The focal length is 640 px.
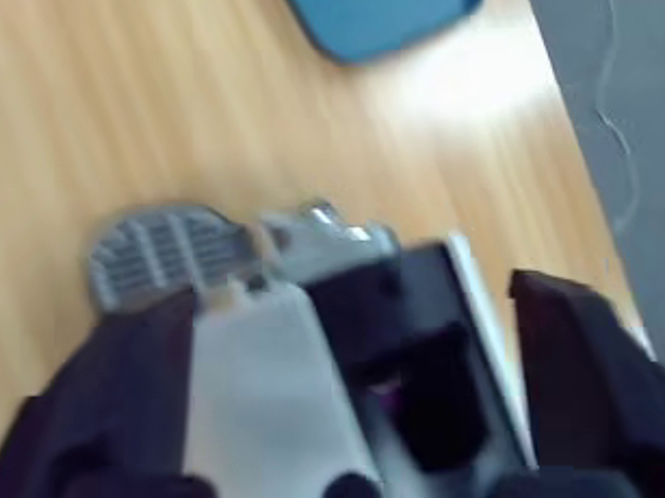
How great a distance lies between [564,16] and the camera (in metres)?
1.670

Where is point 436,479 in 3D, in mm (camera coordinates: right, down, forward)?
(27, 59, 159)

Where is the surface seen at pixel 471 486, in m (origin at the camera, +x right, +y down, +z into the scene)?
(0.036, 0.062, 0.162)

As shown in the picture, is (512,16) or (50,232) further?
(512,16)

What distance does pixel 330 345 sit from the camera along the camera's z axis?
16.0 centimetres

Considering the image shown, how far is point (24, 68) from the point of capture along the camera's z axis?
36.4 cm

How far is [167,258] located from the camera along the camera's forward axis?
1.138 ft

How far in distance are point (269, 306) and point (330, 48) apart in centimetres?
32.8

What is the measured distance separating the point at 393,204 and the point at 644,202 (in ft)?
4.625

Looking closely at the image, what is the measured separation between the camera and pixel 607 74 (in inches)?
66.55

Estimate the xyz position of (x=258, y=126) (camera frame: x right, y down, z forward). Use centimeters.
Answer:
(-4.6, -7.7, 42.0)

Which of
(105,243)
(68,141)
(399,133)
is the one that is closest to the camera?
(105,243)

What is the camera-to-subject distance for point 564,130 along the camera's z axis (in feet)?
1.815

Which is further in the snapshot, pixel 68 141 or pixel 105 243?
pixel 68 141

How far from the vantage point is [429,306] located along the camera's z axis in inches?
6.83

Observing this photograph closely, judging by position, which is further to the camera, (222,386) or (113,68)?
(113,68)

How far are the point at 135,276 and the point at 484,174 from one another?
28.1 cm

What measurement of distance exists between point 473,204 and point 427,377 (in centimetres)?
33.6

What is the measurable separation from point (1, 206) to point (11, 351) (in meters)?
0.075

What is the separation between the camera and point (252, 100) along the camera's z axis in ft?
1.390

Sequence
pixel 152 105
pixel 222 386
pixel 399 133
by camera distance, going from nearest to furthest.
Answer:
1. pixel 222 386
2. pixel 152 105
3. pixel 399 133

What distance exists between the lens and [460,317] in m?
0.176

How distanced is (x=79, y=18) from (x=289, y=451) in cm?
31.9
